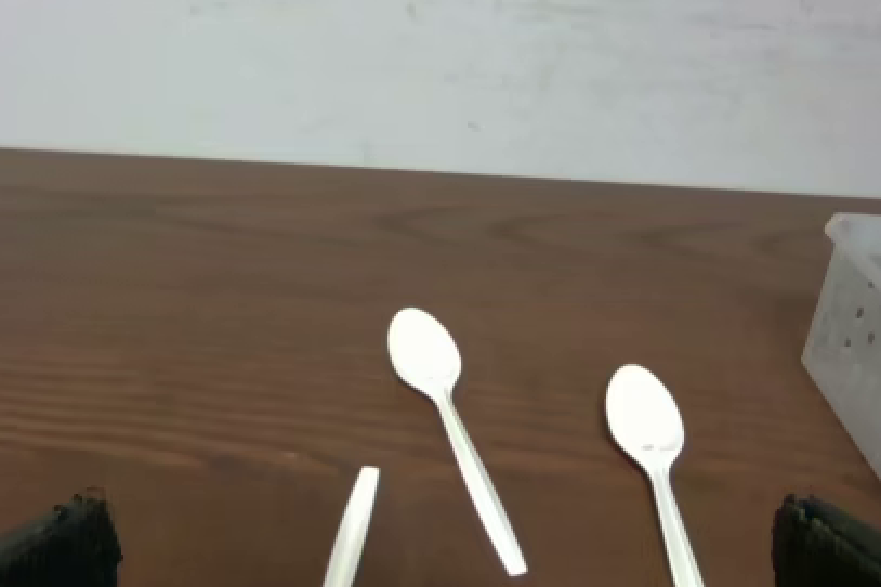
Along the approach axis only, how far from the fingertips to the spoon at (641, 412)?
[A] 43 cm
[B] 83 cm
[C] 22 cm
[C]
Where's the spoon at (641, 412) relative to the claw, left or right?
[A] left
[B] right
[B]
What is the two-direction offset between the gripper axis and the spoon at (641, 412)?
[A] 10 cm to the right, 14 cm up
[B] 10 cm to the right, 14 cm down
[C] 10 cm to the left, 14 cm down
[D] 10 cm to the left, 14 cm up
[B]
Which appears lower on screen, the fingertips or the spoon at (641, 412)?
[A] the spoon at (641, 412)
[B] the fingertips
[B]
